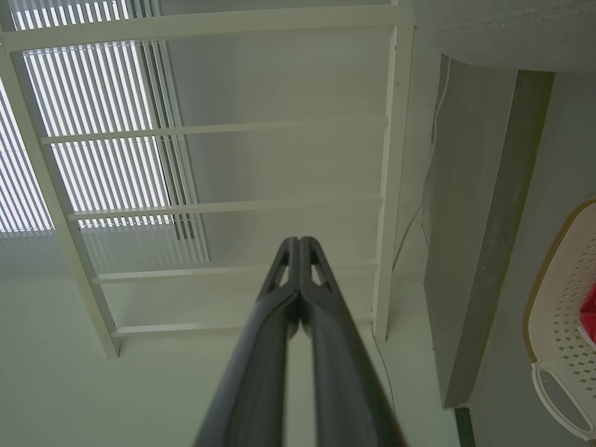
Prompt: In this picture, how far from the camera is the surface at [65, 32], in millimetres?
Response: around 605 mm

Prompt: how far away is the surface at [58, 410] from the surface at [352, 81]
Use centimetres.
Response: around 136.1 cm

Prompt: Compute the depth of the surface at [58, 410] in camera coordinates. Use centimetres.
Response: around 91.3 cm

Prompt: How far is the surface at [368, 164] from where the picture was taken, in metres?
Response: around 1.012 m

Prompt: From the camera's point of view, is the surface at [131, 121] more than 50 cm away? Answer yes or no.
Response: yes

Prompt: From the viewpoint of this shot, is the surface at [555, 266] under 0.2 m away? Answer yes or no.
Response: no

